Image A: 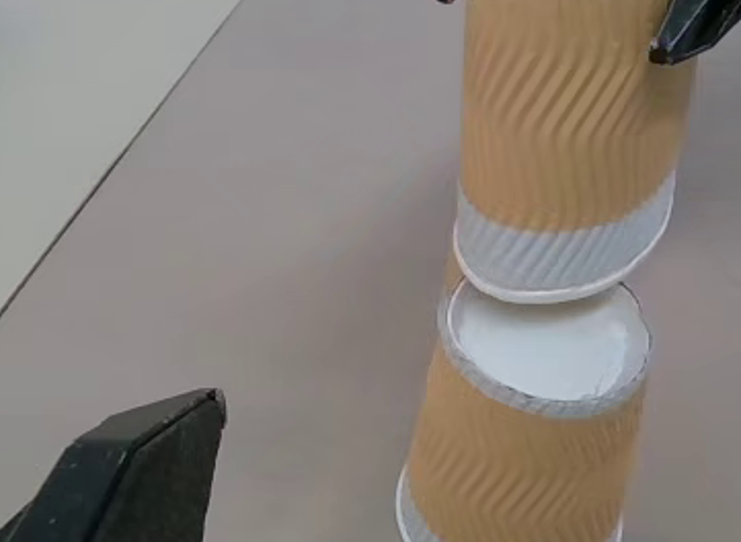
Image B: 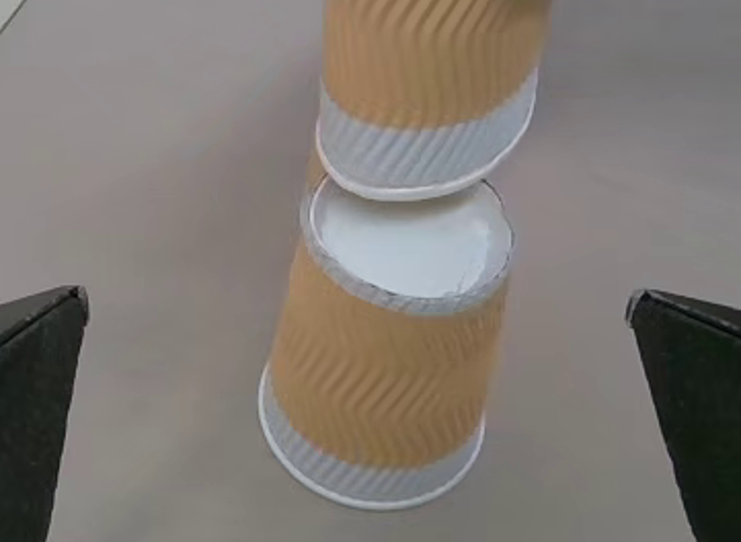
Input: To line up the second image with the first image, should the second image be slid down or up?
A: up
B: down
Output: B
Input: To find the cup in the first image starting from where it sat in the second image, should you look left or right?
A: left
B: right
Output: B
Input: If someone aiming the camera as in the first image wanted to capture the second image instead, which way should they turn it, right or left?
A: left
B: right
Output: B
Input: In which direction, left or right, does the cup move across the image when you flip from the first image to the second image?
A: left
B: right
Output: A
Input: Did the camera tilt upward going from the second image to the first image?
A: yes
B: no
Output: A
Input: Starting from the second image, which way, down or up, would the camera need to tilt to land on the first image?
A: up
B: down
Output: A
